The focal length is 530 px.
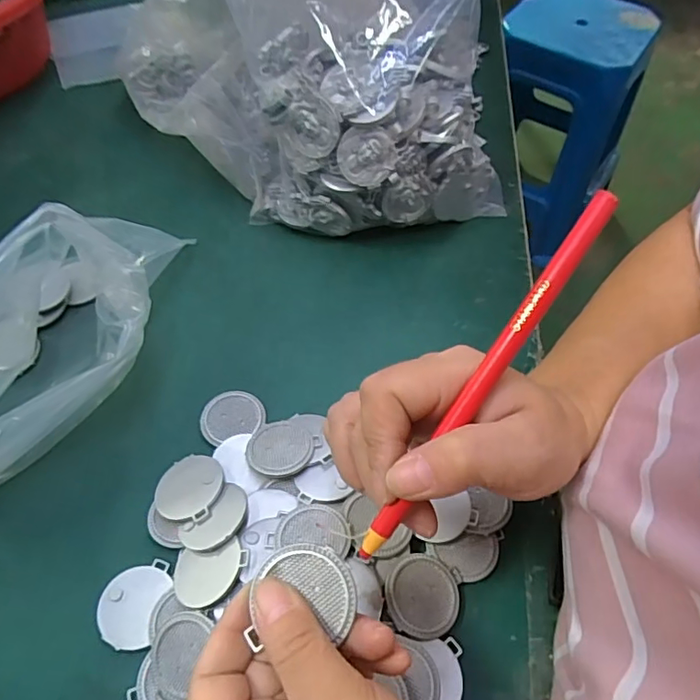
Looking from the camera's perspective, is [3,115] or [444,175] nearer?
[444,175]

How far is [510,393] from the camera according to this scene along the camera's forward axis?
0.203 metres

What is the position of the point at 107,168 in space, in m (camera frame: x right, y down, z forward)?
(-0.215, -0.160, 0.477)

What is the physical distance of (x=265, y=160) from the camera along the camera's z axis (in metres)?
0.480

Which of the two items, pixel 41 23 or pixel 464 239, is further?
pixel 41 23

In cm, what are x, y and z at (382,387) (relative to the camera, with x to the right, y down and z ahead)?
(1.2, 1.4, 19.6)

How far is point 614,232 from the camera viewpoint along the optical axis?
1.448 metres

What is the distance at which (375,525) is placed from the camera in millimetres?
201

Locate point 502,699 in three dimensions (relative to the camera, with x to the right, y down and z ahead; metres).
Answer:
(0.077, 0.175, 0.258)

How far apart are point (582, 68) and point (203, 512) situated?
1.100 meters

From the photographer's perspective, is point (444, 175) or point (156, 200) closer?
point (444, 175)

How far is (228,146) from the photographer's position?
1.462ft

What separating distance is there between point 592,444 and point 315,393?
17.7cm

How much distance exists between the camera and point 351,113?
0.349 metres

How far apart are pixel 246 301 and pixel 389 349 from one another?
0.113m

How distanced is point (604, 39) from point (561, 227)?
1.430 ft

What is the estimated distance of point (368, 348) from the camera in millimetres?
376

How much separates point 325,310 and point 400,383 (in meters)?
0.210

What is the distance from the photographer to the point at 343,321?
391 mm

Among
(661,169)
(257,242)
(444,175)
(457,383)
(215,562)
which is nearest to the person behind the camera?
(457,383)

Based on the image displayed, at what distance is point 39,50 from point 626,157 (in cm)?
159.7

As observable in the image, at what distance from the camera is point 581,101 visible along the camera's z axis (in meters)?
1.090

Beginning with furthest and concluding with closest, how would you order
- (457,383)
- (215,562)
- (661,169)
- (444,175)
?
(661,169), (444,175), (215,562), (457,383)
